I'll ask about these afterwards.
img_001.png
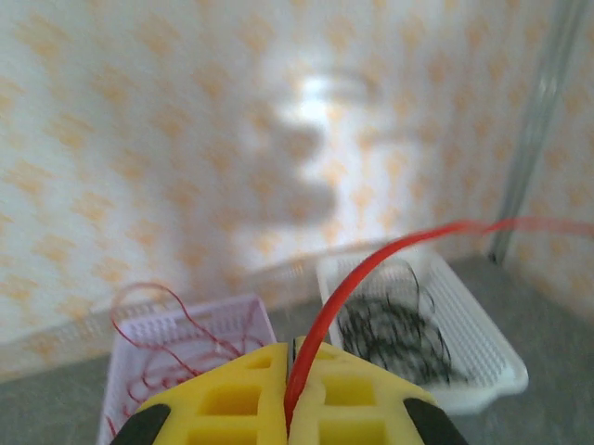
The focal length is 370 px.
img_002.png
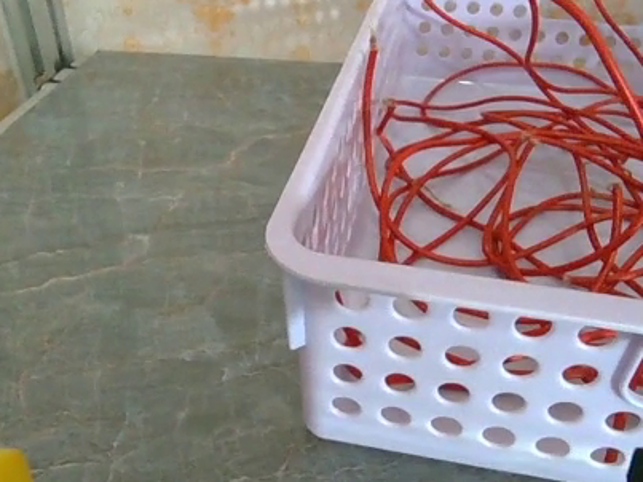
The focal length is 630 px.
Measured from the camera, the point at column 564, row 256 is 27.7 centimeters away.
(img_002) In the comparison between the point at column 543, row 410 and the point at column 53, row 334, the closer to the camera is the point at column 543, row 410.
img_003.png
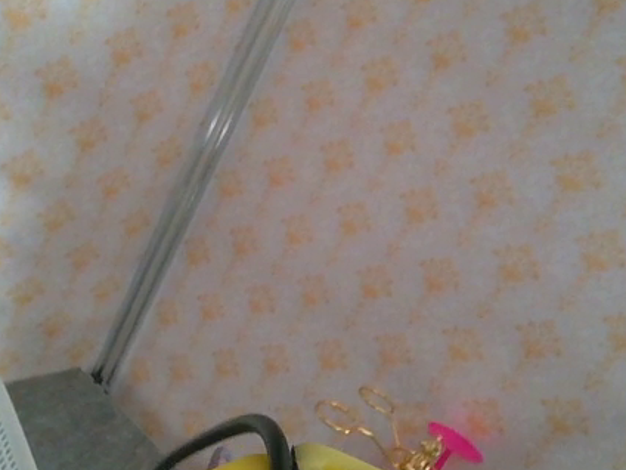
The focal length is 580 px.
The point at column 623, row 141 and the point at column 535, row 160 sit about 9.3 centimeters from each other.
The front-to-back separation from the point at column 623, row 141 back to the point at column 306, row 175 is 19.0 centimeters.
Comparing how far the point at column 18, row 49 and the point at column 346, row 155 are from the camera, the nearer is the point at column 18, row 49.
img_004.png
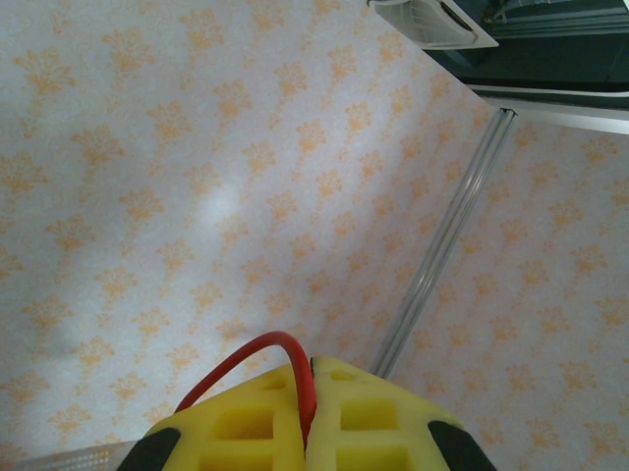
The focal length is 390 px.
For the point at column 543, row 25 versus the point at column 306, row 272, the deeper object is the point at column 543, row 25.
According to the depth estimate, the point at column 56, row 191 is 48.3 centimeters from the camera.
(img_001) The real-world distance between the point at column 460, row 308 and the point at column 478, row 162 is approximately 36.0 centimeters.
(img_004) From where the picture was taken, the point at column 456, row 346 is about 81.8 centimeters away.
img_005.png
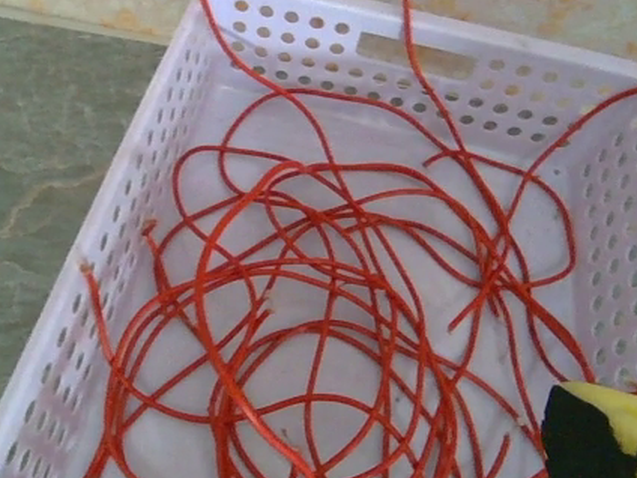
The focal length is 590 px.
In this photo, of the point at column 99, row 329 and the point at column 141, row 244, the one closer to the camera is the point at column 99, row 329.
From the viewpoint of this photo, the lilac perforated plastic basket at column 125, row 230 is 26.9 centimeters away.
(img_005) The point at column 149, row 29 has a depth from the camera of 41.7 centimeters.
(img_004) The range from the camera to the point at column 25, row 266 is 49.6 centimeters.
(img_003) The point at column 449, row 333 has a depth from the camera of 74.7 centimeters.
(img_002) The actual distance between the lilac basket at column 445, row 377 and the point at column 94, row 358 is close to 13.4 centimeters.
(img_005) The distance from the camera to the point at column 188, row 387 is 28.6 centimeters.
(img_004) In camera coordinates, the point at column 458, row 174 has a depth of 84.0 centimeters.
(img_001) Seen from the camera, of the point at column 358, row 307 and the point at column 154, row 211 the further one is the point at column 358, row 307.
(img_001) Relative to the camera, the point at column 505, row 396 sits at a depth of 59.0 centimeters.
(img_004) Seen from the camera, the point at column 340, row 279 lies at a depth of 78.6 centimeters.
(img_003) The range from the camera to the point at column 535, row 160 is 70.2 centimeters.
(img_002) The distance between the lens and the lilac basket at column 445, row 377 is 16.6 centimeters.
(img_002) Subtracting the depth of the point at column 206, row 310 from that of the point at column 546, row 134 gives 8.8 centimeters.
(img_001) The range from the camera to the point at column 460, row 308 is 65.8 centimeters.
